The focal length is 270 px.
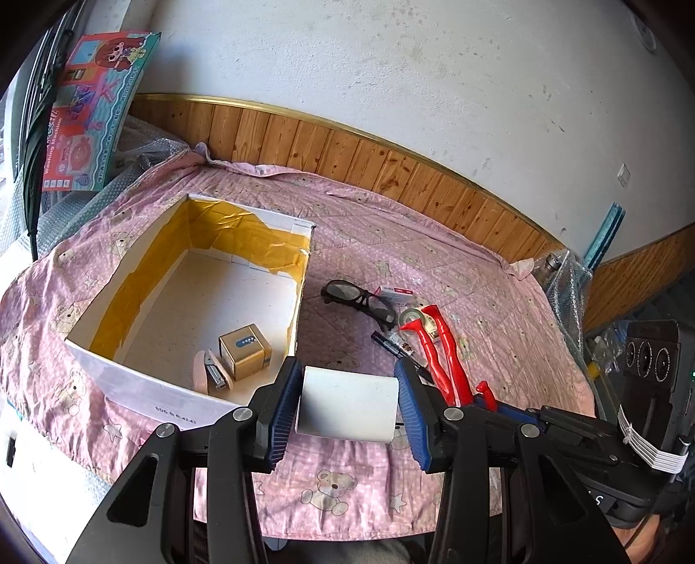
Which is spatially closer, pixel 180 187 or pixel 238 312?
pixel 238 312

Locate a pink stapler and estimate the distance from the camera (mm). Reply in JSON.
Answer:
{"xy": [211, 374], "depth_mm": 278}

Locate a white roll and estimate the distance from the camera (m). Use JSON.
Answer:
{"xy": [348, 406], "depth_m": 0.104}

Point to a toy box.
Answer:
(91, 117)

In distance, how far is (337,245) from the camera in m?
0.606

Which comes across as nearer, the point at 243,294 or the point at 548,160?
the point at 243,294

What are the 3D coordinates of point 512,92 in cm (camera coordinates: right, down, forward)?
(50.8, -62.0, 52.1)

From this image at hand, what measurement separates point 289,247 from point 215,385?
25.0 centimetres

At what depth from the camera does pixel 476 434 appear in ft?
0.217

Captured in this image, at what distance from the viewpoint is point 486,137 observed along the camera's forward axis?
0.642 meters

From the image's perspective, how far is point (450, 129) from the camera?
0.643 m

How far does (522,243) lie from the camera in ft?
2.898

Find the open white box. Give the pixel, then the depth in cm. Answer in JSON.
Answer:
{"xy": [187, 404], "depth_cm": 17.8}

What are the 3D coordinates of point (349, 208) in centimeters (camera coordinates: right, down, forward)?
(0.6, -25.2, 75.5)

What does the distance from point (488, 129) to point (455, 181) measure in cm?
21.7

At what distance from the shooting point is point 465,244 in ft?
2.876

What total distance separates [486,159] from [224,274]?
0.813 metres

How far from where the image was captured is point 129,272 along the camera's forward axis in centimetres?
24.9

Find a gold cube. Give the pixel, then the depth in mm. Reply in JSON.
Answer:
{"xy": [244, 357], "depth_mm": 287}

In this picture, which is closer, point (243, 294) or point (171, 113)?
point (243, 294)

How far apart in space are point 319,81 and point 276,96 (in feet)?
0.431

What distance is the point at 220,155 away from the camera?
0.689m
